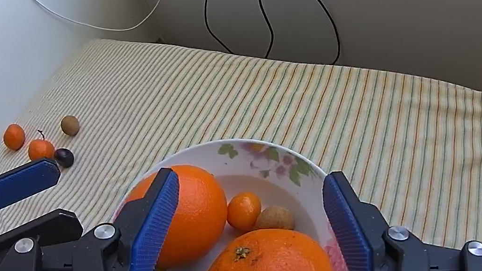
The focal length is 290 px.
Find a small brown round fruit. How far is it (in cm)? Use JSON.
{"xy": [274, 217], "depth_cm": 17.5}
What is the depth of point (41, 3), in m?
0.386
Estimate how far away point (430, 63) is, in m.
0.380
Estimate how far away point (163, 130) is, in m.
0.285
